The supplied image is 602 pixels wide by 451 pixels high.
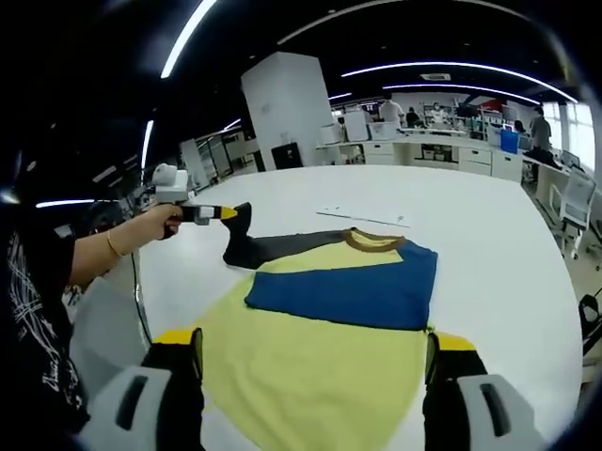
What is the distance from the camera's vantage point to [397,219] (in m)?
0.47

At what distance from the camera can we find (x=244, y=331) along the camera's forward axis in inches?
11.18

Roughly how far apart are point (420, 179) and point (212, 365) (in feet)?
2.86

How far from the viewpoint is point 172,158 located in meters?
4.48

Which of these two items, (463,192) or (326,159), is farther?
(326,159)

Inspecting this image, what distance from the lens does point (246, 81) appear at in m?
2.47

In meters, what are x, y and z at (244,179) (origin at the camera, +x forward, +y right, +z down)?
(1.558, -0.571, -0.524)

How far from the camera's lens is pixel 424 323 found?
21.8 cm

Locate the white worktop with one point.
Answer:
(489, 254)

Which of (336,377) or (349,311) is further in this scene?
(349,311)

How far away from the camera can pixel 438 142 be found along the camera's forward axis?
1680mm

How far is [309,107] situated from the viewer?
2.73m

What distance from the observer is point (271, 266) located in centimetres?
40.8

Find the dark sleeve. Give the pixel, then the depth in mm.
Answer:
(245, 245), 468 mm

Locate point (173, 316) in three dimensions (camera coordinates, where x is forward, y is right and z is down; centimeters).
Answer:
(33.7, -30.4, 16.5)

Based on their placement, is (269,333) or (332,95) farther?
(332,95)

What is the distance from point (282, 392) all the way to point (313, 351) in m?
0.07

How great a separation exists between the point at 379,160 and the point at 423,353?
2.37 metres

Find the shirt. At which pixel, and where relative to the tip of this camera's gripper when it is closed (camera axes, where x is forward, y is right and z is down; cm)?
(328, 310), offset (16.0, 1.5, 5.0)

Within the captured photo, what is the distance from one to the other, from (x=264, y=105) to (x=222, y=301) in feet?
10.90
